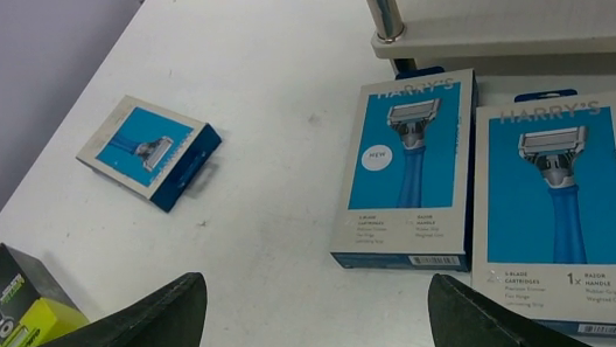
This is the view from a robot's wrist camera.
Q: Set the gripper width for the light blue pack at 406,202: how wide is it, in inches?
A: 4 in
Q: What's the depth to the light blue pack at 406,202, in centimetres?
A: 38 cm
